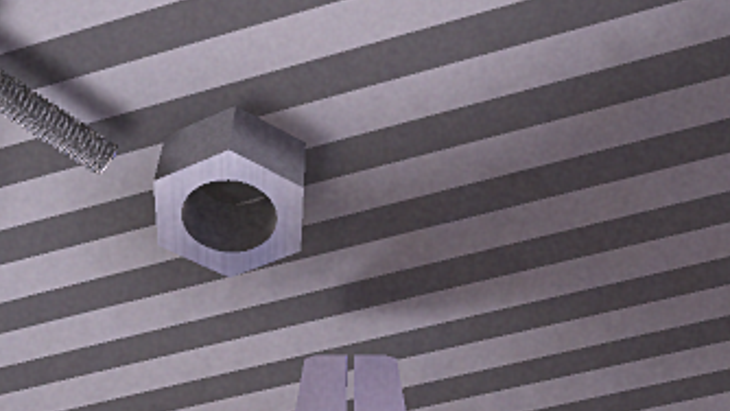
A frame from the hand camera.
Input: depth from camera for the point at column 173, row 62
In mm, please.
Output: 123 mm
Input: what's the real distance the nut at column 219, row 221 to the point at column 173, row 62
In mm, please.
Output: 24 mm
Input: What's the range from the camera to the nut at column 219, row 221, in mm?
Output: 135 mm
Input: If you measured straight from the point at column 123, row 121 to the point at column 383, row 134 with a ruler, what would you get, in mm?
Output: 35 mm
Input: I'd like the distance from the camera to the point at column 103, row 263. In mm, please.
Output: 146 mm
